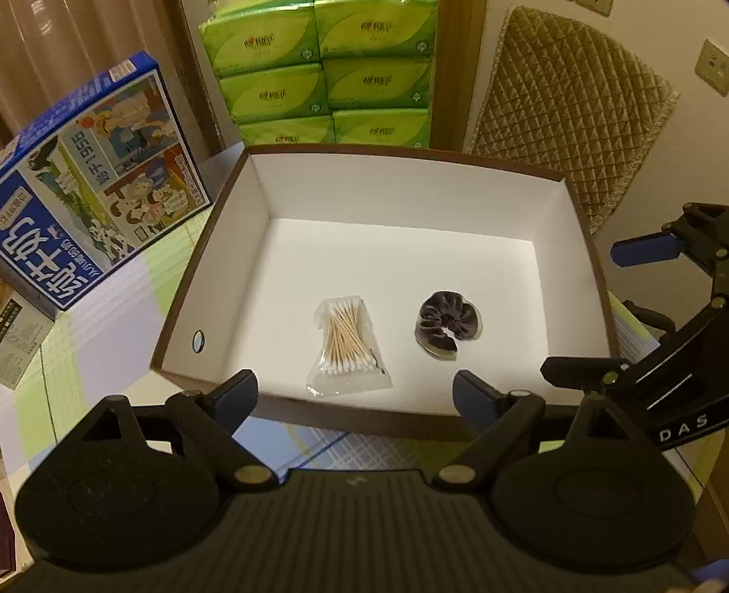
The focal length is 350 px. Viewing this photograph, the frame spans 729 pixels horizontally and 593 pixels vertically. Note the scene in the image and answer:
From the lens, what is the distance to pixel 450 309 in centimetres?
32.1

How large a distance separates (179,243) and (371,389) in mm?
311

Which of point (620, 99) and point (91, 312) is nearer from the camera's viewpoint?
point (91, 312)

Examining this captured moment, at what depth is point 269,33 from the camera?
299 mm

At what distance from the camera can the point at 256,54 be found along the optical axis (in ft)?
1.056

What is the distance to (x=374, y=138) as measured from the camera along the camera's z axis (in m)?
0.439

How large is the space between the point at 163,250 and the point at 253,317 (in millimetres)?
181

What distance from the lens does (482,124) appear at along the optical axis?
871mm

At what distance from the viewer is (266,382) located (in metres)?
0.317

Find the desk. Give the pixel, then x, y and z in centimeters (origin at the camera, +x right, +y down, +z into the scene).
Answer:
[105, 330], at (-32.6, 4.2, 35.0)

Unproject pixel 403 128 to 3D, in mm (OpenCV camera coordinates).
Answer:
(52, -223, 423)

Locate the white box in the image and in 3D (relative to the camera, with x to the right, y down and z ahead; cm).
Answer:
(573, 236), at (20.3, -5.8, 29.1)

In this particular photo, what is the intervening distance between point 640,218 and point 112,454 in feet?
2.933

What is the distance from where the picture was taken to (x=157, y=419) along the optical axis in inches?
3.26

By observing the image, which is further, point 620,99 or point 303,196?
point 620,99

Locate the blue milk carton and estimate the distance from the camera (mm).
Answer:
(87, 189), 293 mm

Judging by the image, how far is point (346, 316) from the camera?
13.32 inches

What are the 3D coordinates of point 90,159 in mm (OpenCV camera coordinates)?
(-301, -152, 273)

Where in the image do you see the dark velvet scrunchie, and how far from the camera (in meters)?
[444, 325], 0.329 meters

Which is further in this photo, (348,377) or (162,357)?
(348,377)

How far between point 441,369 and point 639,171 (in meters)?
0.661
